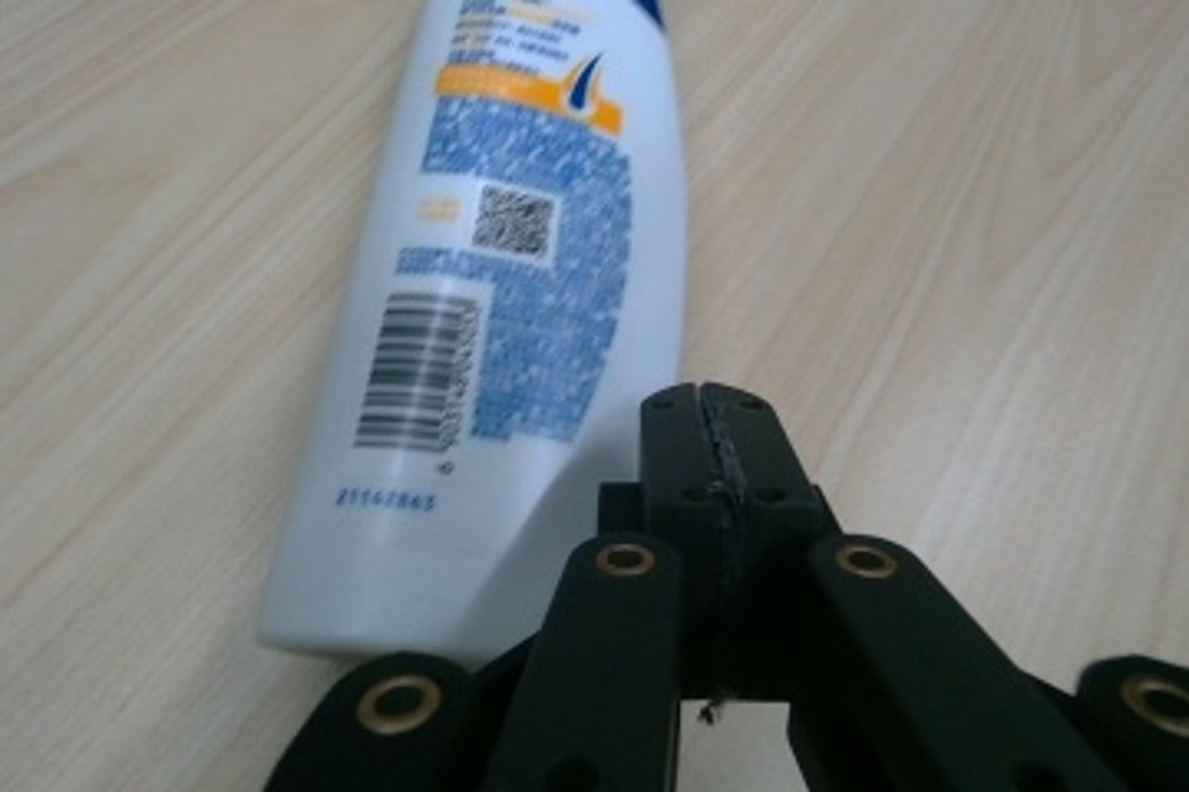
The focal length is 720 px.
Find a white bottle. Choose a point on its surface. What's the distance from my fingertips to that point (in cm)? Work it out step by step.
Where the fingertips would meet: at (702, 437), depth ≈ 11.2 cm
White bottle: at (506, 344), depth ≈ 11.4 cm
Ahead = object depth - fingertip depth = 11.4 - 11.2 = 0.2 cm
Right of the fingertips ≈ -3.1 cm
Down from the fingertips ≈ -1.5 cm
Straight-line distance = √(ahead² + right² + down²) = √(0.2² + (-3.1)² + (-1.5)²) = 3.4 cm
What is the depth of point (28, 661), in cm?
11.8
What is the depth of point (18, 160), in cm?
15.4
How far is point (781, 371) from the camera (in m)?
0.16
